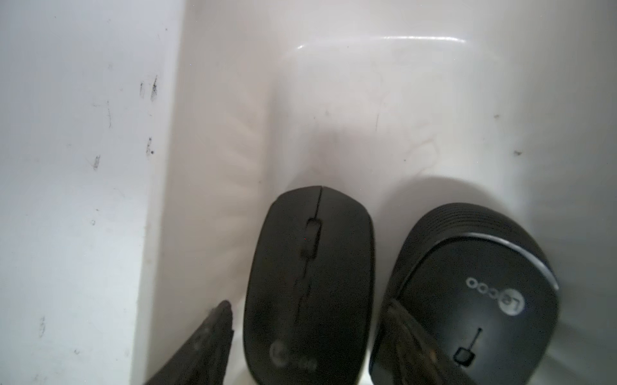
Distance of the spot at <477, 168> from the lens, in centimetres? 11.2
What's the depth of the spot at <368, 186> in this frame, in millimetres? 119
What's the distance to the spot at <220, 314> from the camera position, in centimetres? 8.5
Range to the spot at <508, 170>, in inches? 4.3
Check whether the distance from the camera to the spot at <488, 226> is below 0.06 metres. No
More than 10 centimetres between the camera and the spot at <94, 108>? Yes
